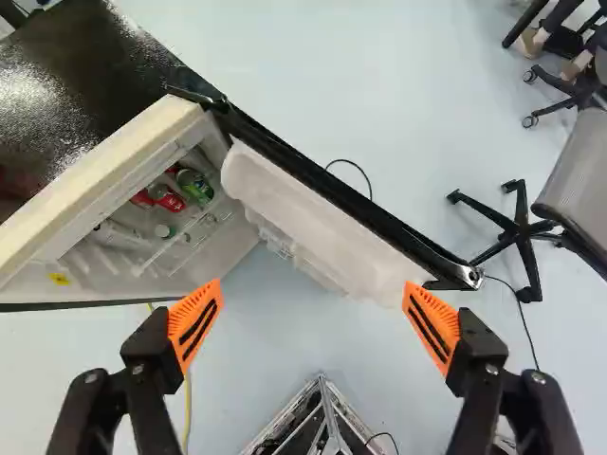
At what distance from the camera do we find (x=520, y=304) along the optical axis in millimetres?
1118

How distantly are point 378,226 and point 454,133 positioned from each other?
4.562ft

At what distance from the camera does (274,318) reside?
1.03m

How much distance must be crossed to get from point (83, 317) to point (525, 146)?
2502mm

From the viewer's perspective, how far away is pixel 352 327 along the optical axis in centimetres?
104.9

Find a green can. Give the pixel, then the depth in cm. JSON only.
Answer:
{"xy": [194, 185], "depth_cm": 64.6}

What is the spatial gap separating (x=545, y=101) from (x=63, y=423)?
234.5 cm

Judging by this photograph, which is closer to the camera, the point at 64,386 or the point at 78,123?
the point at 78,123

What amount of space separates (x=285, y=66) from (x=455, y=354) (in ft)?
5.56

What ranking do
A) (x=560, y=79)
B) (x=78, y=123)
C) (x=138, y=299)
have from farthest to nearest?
(x=560, y=79)
(x=138, y=299)
(x=78, y=123)

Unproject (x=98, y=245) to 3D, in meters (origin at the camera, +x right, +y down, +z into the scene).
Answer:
(-0.572, 0.023, 0.598)

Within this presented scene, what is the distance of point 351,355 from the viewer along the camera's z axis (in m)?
1.02

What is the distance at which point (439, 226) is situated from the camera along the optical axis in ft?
3.90

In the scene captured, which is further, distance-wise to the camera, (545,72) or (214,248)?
(545,72)

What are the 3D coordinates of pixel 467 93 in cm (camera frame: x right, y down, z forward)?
(97.7, -90.4, 141.0)

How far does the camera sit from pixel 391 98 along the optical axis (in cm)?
136.7

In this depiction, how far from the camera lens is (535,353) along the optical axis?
1.06 metres

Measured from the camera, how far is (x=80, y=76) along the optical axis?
35.6 cm
